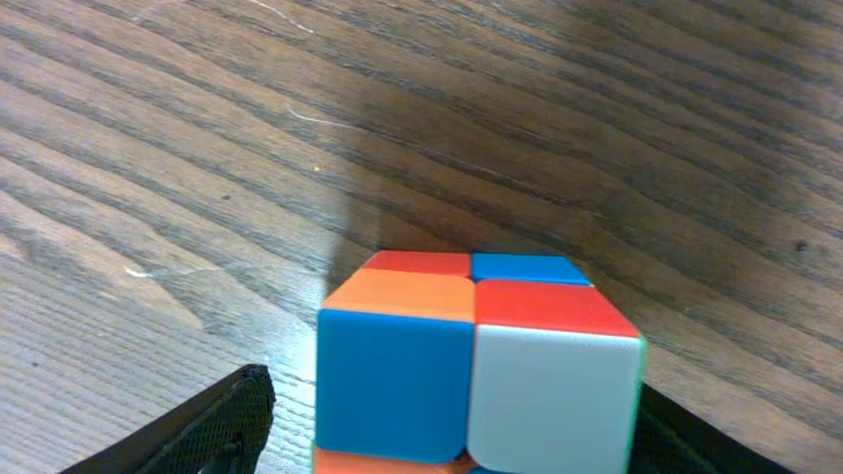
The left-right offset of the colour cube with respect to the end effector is 0.010 m to the right.
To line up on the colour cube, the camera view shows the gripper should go up.
